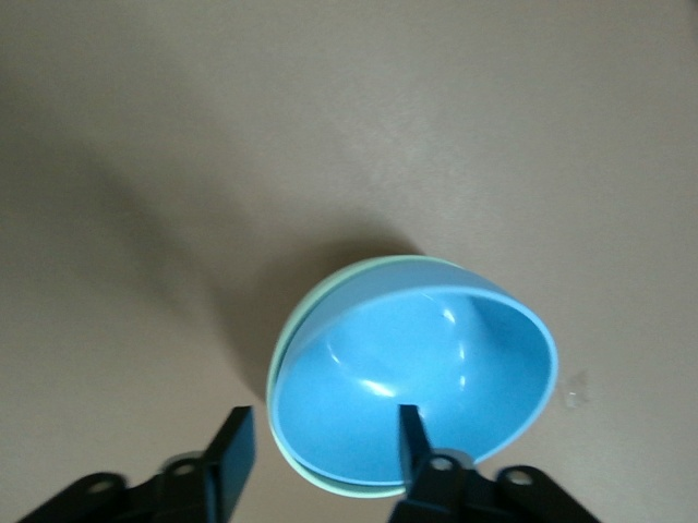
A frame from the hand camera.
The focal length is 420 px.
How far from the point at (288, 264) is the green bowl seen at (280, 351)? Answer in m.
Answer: 0.062 meters
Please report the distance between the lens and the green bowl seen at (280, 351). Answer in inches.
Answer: 7.9 inches
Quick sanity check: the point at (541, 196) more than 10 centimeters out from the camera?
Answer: yes
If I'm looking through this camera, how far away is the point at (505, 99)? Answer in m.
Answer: 0.242 meters
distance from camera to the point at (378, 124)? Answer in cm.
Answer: 23.5 centimeters
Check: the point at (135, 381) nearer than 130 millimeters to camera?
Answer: no
